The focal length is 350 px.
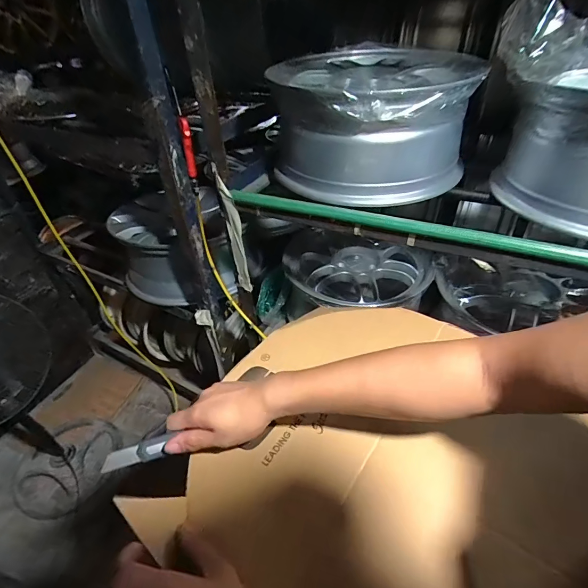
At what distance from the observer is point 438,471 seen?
403 millimetres

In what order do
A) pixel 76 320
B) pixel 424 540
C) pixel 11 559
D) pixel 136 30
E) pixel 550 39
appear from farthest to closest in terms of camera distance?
pixel 76 320 → pixel 11 559 → pixel 136 30 → pixel 550 39 → pixel 424 540

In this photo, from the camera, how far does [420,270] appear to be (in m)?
1.079

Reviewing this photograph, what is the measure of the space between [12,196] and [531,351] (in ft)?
7.026

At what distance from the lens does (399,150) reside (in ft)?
2.301

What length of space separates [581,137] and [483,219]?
670 mm

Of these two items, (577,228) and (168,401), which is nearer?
(577,228)

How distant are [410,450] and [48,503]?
1.794 metres

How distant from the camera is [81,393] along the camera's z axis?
188.2 centimetres

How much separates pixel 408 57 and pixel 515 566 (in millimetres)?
1006

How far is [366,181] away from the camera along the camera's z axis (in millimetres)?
722

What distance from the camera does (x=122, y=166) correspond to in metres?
1.544

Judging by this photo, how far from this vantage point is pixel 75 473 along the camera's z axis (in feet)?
5.015

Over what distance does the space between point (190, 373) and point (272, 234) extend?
951 millimetres

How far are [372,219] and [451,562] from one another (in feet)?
1.682

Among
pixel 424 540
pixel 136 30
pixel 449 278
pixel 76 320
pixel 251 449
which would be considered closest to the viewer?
pixel 424 540

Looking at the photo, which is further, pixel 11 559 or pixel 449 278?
pixel 11 559

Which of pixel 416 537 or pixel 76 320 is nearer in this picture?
pixel 416 537

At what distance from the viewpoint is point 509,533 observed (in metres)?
0.355

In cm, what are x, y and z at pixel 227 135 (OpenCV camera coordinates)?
(-19.7, -47.0, 104.8)

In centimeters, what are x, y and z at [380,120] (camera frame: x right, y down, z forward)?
(15.6, -31.4, 63.9)

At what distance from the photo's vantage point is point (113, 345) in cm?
204.9

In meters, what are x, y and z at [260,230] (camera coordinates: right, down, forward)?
(-0.139, -0.262, 1.459)
